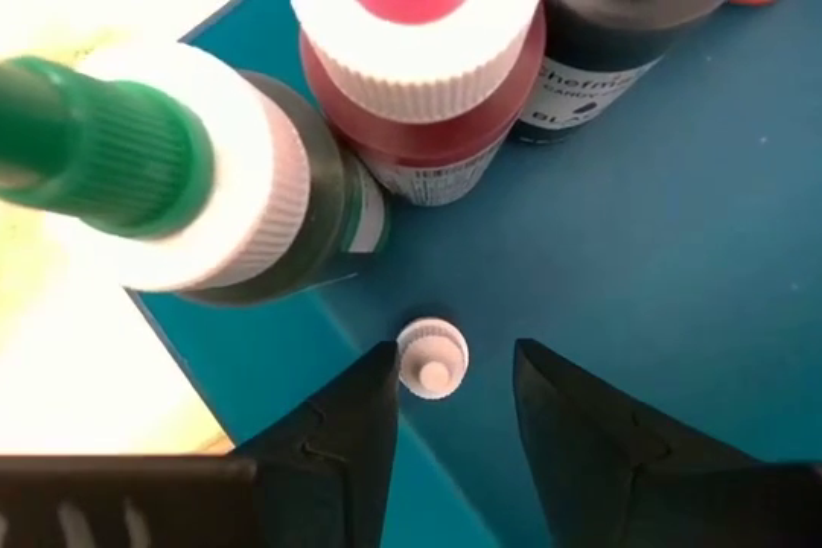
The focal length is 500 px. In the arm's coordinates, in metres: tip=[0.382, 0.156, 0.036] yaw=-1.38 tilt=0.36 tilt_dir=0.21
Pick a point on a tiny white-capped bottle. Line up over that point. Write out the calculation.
Tiny white-capped bottle: pixel (431, 358)
Going straight down, the gripper lands at: (455, 355)
Gap right in the picture ≈ -0.006 m
Gap up in the picture ≈ -0.001 m
Picture right, in the arm's axes = (cos(yaw), sin(yaw)) = (cos(-1.38), sin(-1.38)) = (0.190, -0.982)
Picture up, in the arm's axes = (-sin(yaw), cos(yaw)) = (0.982, 0.190)
Move = gap right * picture right + gap up * picture up = -0.006 * (0.190, -0.982) + (-0.001) * (0.982, 0.190) = (-0.002, 0.006) m
Goal = tip + move = (0.382, 0.156) + (-0.002, 0.006) = (0.380, 0.162) m
Length of the move = sqrt((-0.002)^2 + 0.006^2) = 0.006 m
Lined up before moving (within 0.02 m)? 0.006 < 0.02, so yes
